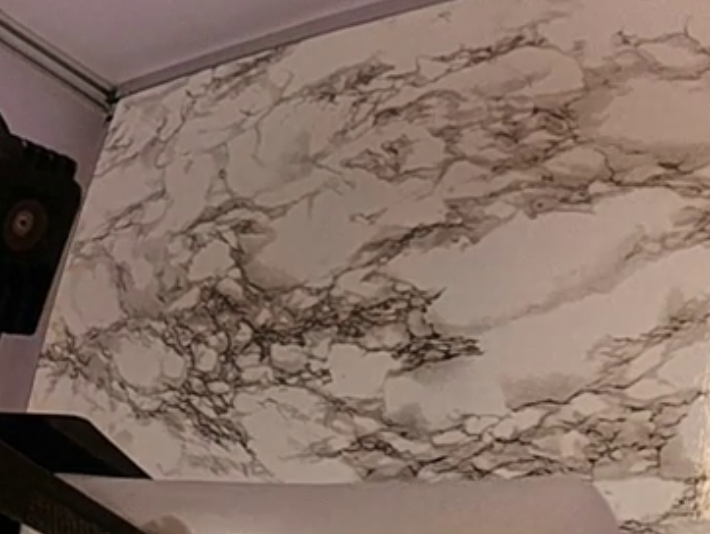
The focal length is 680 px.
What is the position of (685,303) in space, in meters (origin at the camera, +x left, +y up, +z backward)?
(-0.203, -0.022, -0.383)

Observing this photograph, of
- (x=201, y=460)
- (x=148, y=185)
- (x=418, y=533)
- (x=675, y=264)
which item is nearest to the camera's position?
(x=418, y=533)

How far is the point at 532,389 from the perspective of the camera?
419 mm

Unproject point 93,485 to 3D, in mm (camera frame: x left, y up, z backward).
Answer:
(62, -52, -146)

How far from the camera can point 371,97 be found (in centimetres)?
59.0

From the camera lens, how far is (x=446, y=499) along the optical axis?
11.4 cm

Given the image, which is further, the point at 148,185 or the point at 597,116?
the point at 148,185

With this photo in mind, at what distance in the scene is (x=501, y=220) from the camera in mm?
476

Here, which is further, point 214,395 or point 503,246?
point 214,395

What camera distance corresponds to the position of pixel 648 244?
410 millimetres

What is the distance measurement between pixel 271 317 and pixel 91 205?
1.199ft

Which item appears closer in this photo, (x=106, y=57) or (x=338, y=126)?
(x=338, y=126)

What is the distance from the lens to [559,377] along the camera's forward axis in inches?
16.19

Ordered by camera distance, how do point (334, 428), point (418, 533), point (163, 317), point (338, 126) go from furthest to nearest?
point (163, 317), point (338, 126), point (334, 428), point (418, 533)

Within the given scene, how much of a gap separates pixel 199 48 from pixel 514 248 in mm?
510

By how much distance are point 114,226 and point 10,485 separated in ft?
2.15

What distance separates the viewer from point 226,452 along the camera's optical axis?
536mm

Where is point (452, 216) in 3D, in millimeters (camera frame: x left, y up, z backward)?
(-72, 37, -500)

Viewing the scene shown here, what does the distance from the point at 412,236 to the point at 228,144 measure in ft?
0.86

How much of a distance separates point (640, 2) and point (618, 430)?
32.4cm

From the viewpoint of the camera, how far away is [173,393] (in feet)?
1.95

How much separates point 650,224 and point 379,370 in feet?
0.70

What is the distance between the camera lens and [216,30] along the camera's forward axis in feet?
2.45
